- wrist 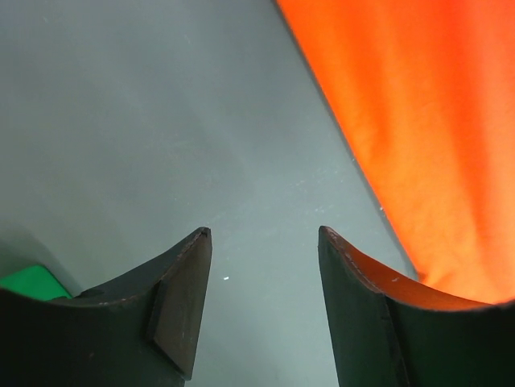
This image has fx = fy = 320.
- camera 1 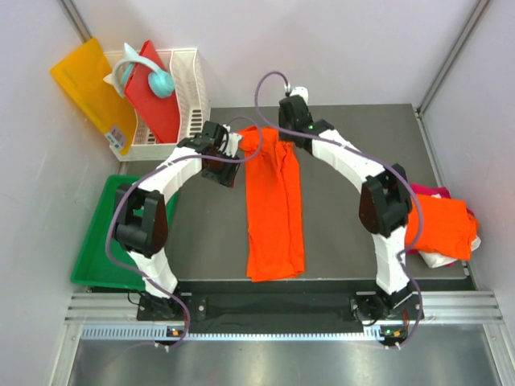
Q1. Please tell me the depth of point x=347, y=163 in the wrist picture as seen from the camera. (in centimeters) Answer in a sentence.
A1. The camera is separated from point x=347, y=163 in the wrist picture by 21.2 centimetres.

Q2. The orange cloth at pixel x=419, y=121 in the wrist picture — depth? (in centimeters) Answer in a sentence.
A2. From the lens, the orange cloth at pixel x=419, y=121 in the wrist picture is about 19.3 centimetres away.

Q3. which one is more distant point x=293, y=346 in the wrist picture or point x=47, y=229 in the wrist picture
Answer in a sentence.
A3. Between point x=293, y=346 in the wrist picture and point x=47, y=229 in the wrist picture, the greater distance from the camera belongs to point x=293, y=346 in the wrist picture.

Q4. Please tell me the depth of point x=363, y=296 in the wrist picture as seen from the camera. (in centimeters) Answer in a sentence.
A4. In camera coordinates, point x=363, y=296 in the wrist picture has a depth of 8.0 centimetres.

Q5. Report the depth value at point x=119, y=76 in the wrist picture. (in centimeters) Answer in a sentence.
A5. The distance from the camera to point x=119, y=76 in the wrist picture is 18.4 centimetres.

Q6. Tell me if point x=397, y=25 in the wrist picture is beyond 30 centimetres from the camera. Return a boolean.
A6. False

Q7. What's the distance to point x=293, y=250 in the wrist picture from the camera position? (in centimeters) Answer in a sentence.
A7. The photo places point x=293, y=250 in the wrist picture at a depth of 24.0 centimetres.

